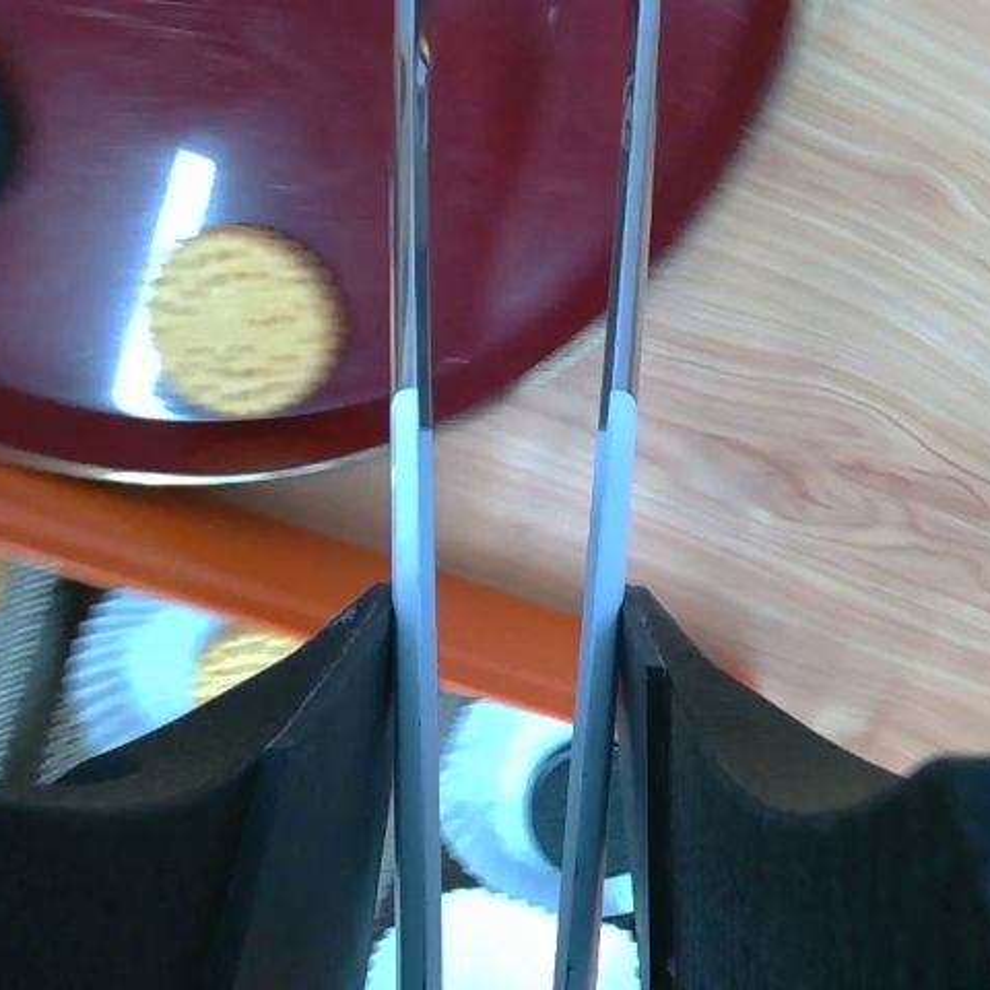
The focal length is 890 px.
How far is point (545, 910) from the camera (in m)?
0.279
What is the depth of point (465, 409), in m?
0.228
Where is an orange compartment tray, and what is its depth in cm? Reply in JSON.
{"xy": [163, 541], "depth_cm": 21.4}
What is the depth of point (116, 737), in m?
0.251
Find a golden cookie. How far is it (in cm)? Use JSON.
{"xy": [242, 300], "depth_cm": 22.1}
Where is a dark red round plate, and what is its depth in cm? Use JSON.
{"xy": [199, 104], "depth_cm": 21.7}
